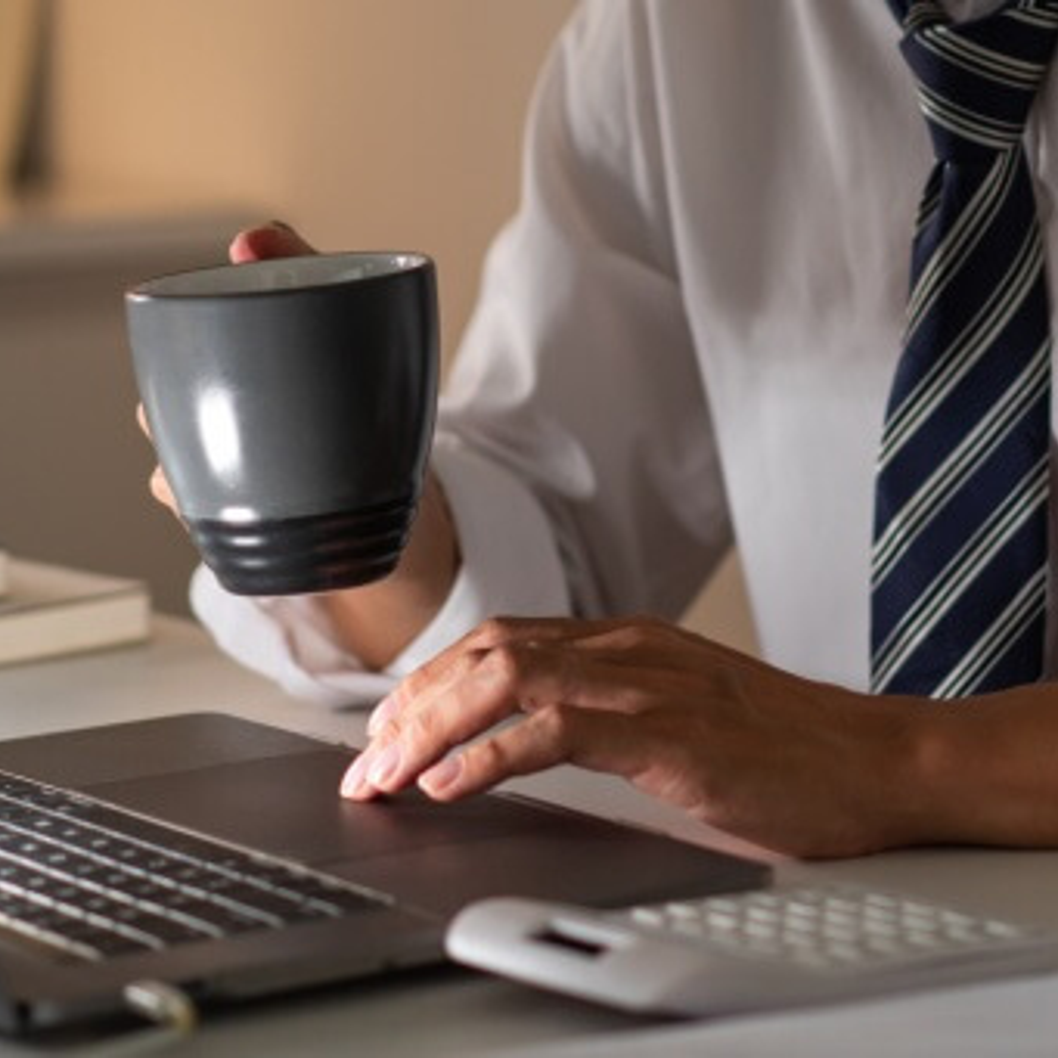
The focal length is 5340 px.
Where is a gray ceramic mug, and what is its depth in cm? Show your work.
Position in the image: (293, 411)
Edge pixels: (280, 259), (305, 591)
Span in pixels = sqrt((305 - 280)^2 + (591 - 259)^2) = 333 px
Physical span ≈ 8.7 cm
Distance from the camera = focal length * physical span / span in pixels = 5340 * 8.7 / 333 = 139.5 cm
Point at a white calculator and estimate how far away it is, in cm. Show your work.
Position in the image: (743, 950)
Edge pixels: (451, 950), (1053, 944)
Span in pixels = sqrt((1053 - 451)^2 + (950 - 944)^2) = 602 px
Physical span ≈ 13.8 cm
Distance from the camera = focal length * physical span / span in pixels = 5340 * 13.8 / 602 = 122.4 cm
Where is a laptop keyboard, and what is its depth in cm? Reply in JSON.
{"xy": [100, 873], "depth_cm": 133.9}
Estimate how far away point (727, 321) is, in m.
1.886
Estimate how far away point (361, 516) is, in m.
1.405
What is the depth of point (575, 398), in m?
1.922
